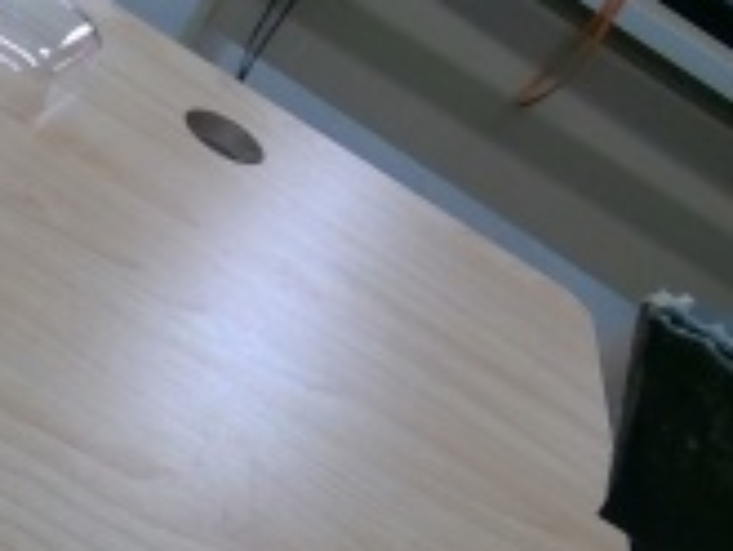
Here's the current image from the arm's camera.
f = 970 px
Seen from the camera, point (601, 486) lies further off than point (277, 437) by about 0.104 metres.
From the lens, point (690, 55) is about 1.511 metres away.
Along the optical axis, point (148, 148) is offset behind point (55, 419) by 0.175 metres.
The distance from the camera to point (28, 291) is 0.334 metres.
